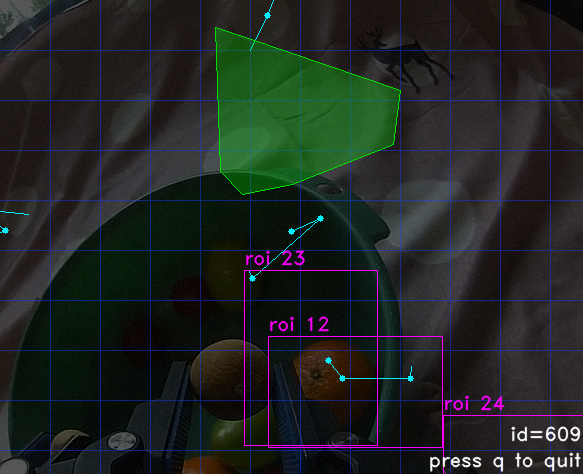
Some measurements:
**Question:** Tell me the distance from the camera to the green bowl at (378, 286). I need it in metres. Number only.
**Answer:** 0.125

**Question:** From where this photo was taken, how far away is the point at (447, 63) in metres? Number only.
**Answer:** 0.320

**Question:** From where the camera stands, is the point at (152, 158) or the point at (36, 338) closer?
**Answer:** point at (36, 338)

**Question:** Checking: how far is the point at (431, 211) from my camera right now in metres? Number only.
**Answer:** 0.233

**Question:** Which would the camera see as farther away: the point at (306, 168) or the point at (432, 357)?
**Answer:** point at (306, 168)

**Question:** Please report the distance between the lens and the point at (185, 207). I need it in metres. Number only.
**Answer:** 0.207

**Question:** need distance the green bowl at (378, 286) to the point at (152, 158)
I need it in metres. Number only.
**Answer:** 0.323

